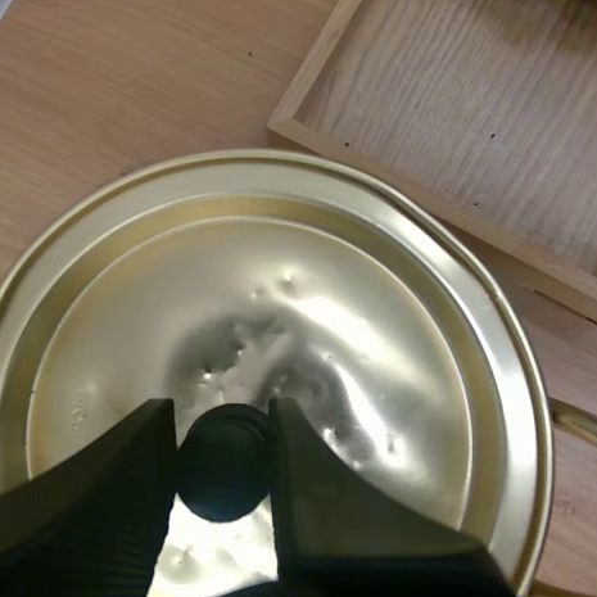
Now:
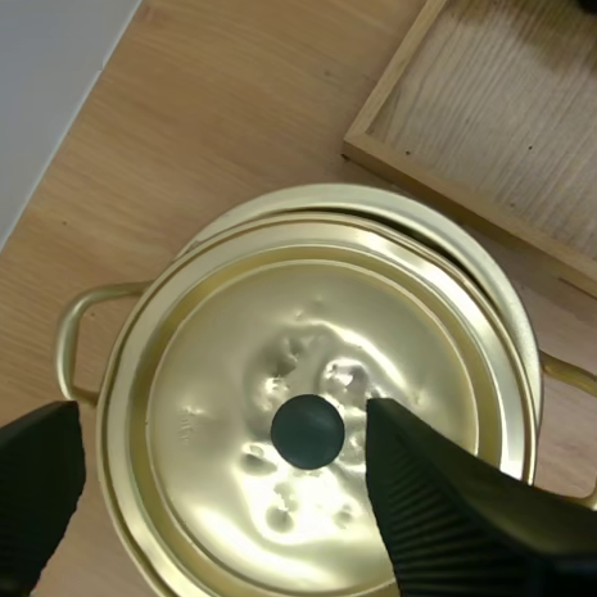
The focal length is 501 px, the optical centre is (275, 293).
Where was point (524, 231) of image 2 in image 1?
[491, 234]
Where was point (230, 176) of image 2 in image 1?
hidden
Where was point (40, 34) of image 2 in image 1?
out of view
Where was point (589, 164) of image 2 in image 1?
[564, 154]
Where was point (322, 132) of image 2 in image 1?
[246, 124]
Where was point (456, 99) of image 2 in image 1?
[402, 80]
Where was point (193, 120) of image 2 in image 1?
[89, 112]
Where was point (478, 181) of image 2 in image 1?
[433, 177]
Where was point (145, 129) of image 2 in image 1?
[32, 124]
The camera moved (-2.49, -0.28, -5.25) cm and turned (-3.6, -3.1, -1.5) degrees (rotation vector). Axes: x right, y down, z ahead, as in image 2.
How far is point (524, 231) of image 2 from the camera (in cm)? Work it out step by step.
In image 1: (491, 234)
Lens distortion: small
With the camera's turn undone = (491, 234) rotated by (3.6, 3.1, 1.5) degrees = (528, 206)
Shift in y = 206 - 231 = -25 px
Pixels from centre = 206 - 293 = -87 px
Depth = (focal length × move down - pixels from centre × move ahead) / shift = (501 × (-0.28) - (-87) × (-5.25)) / (-25) = (-140.28 - 456.75) / (-25) = -597.03 / (-25) = 23.9 cm
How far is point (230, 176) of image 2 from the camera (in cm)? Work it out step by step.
In image 1: hidden, so can't triangulate
Depth by eye ≈ 27.8 cm
